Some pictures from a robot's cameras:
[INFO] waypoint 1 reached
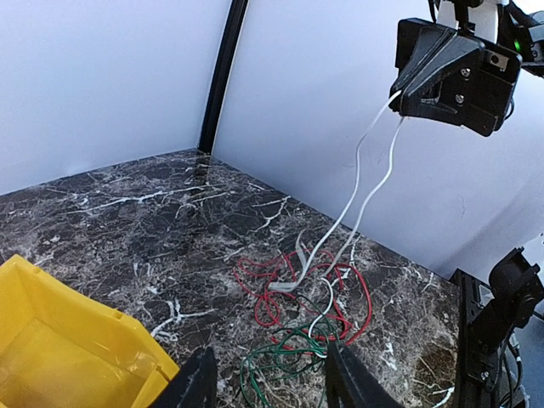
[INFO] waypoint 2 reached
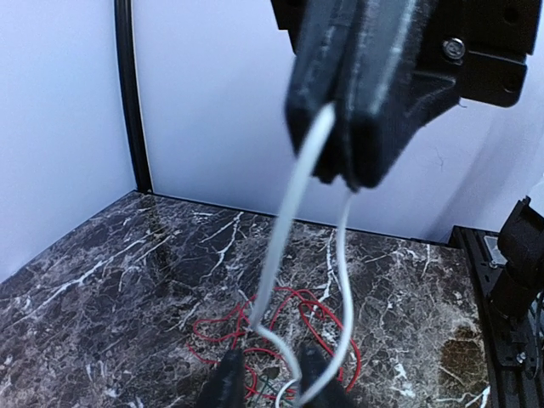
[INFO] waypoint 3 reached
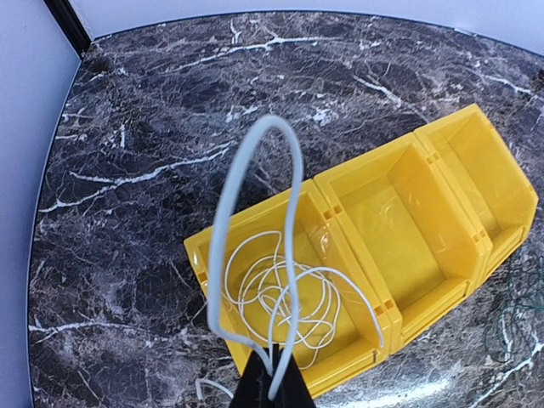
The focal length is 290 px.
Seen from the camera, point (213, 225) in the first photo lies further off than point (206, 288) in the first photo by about 4.8 in.
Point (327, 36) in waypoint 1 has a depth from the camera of 22.2 in.
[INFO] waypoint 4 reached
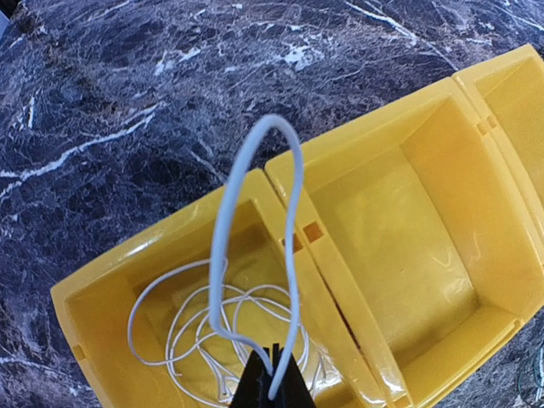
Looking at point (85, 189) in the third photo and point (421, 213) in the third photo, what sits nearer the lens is point (421, 213) in the third photo.
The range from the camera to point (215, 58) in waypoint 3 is 15.7 in.
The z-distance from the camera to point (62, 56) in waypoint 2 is 16.8 in.
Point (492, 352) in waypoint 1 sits 12.2 in from the camera.
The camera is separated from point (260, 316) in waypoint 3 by 10.9 in.
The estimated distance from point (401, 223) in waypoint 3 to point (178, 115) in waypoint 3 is 12.3 in.
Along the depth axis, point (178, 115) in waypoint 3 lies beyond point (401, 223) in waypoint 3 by 2.3 in.
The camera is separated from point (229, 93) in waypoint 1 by 29.3 in.
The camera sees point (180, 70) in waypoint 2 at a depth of 21.7 in.
